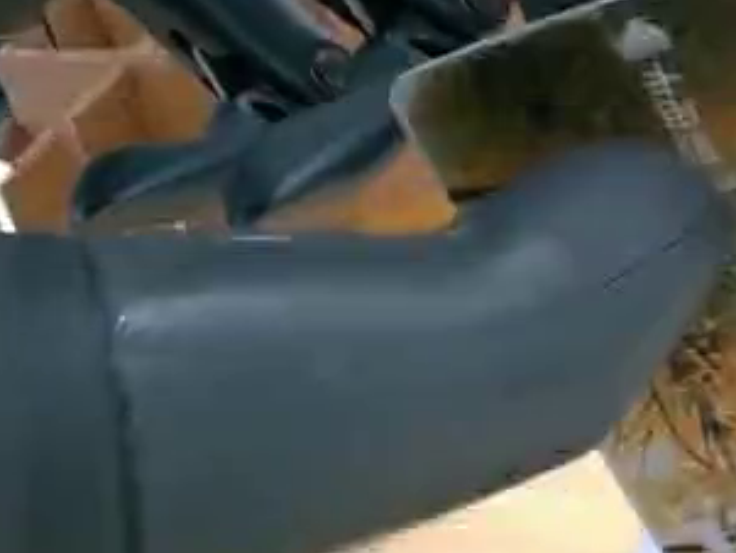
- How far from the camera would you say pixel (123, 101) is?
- 32.5 cm.
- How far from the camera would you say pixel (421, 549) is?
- 24.2 cm.
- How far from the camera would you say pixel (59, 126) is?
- 32.3 cm.
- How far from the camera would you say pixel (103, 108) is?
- 32.4 cm.
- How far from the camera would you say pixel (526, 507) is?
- 24.2 cm.
